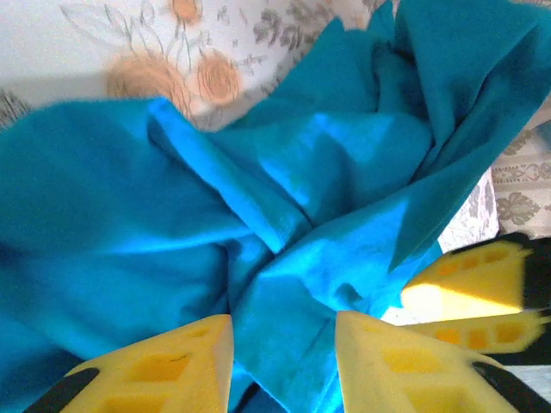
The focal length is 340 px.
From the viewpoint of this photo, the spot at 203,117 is 0.17 m away.
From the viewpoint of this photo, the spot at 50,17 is 0.12 m away.
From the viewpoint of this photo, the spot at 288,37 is 0.22 m away.
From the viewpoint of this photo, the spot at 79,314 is 0.12 m away.
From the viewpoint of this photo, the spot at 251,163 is 0.15 m away.
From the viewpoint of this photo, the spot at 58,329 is 0.12 m away.
